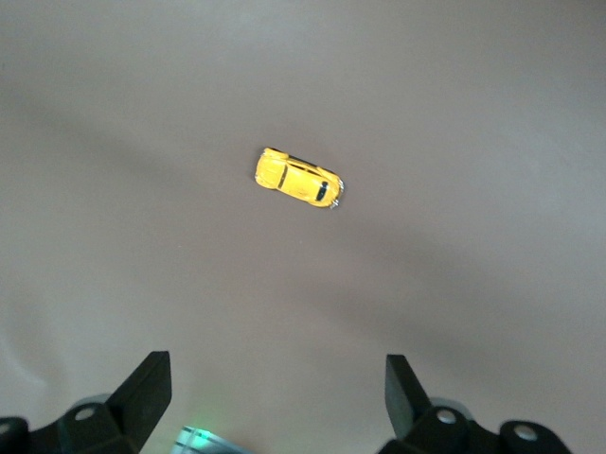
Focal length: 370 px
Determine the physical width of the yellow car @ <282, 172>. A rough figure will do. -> My estimate is 4 centimetres.
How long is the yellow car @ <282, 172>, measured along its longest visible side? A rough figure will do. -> Approximately 11 centimetres.
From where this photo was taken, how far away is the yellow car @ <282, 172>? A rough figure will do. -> The depth is 44 centimetres.
